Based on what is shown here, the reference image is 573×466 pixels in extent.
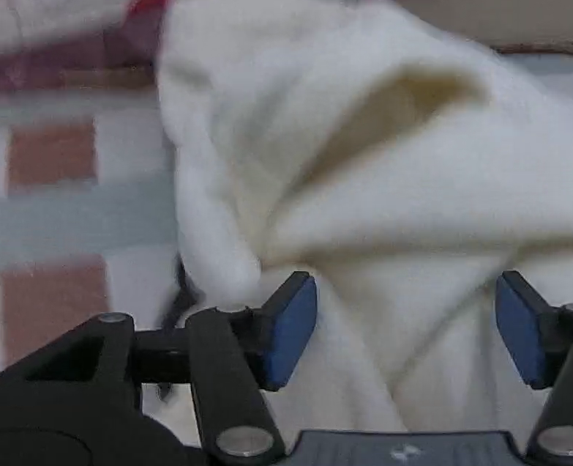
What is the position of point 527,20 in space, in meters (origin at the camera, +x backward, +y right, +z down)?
(-0.505, 0.251, -0.225)

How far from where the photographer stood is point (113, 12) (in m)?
0.404

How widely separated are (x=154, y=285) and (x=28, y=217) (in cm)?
10.1

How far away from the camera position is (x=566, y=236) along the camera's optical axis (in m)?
0.132

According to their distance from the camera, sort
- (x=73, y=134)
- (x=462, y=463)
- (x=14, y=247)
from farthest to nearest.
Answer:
(x=73, y=134)
(x=14, y=247)
(x=462, y=463)

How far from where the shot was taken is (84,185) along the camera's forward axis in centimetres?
34.8

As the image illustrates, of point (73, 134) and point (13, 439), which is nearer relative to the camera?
point (13, 439)

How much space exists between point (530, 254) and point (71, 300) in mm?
250

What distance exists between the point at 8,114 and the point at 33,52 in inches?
2.47

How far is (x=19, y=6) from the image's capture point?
37.6cm

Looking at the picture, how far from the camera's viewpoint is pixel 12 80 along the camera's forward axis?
0.407 metres

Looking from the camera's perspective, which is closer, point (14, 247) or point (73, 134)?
point (14, 247)

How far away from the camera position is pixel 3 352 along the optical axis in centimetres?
26.8

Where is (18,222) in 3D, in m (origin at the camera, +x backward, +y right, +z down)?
(-0.324, -0.175, -0.002)

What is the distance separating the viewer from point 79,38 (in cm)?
41.2

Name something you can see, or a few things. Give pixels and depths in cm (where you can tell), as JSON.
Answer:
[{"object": "cream fleece garment", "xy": [432, 179]}, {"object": "checked bed sheet", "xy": [31, 157], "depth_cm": 35.9}]

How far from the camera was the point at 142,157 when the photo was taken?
37.0 centimetres
